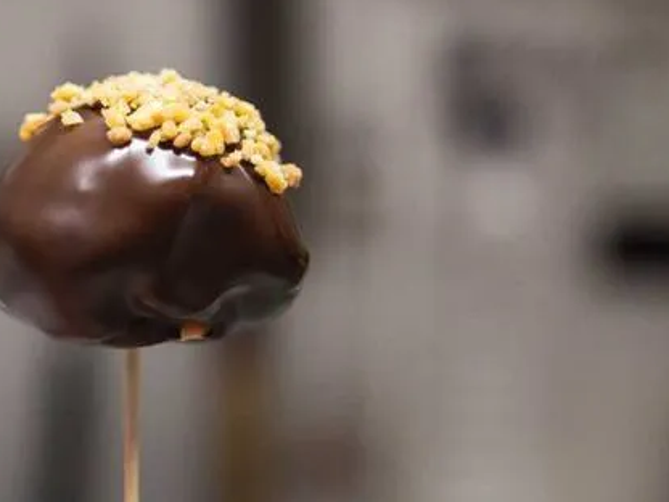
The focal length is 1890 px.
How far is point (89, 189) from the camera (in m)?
0.255
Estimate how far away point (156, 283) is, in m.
0.256
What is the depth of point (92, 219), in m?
0.254
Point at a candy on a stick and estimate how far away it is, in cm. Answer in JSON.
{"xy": [142, 226], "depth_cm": 25.4}
